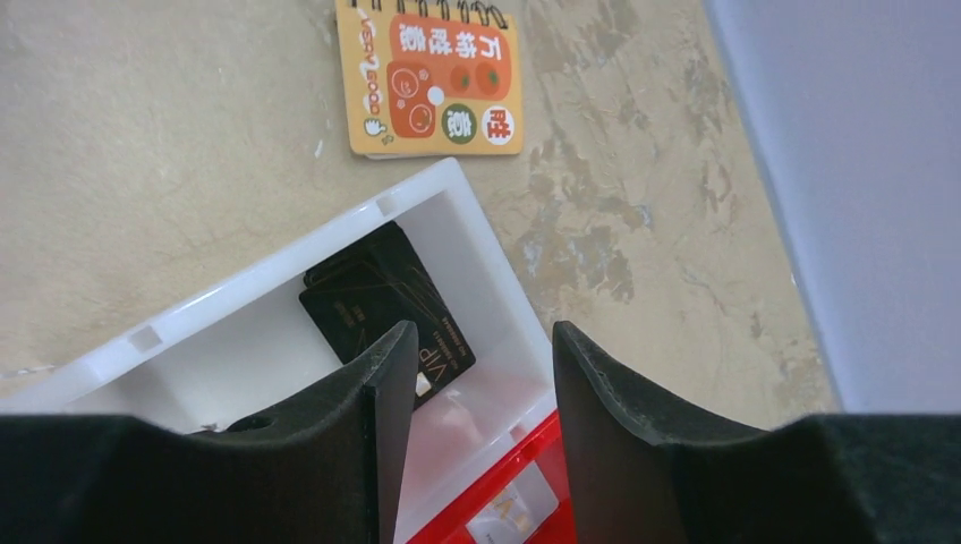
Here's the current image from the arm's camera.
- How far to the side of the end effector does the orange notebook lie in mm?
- Left 31 mm
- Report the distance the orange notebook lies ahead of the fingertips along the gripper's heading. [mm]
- 175 mm
